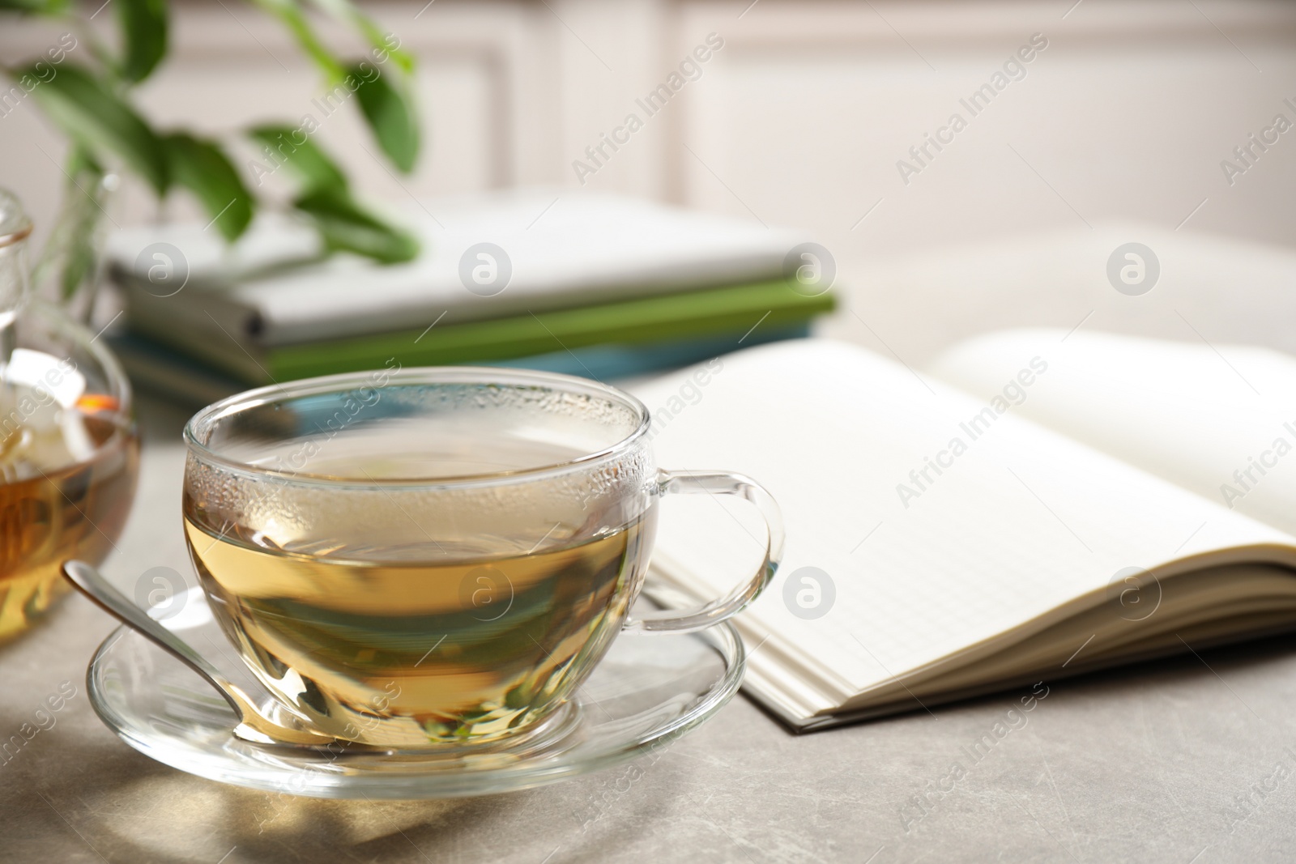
1. How long is the glass cup of tea in actual size?
A. 0.107 metres
B. 0.058 metres
A
2. What's the z-distance of the glass cup of tea from the camera?
A. 0.160 metres
B. 0.345 metres
B
3. From the camera, how far is the green book at column 509, row 332?
A. 0.354 metres
B. 0.646 metres
C. 1.178 metres
D. 2.147 metres
B
4. How far does the glass saucer extend at its longest?
A. 0.116 metres
B. 0.077 metres
C. 0.034 metres
D. 0.051 metres
A
5. What's your best estimate of how long the green book at column 509, row 332 is?
A. 0.232 metres
B. 0.135 metres
C. 0.399 metres
D. 0.686 metres
A
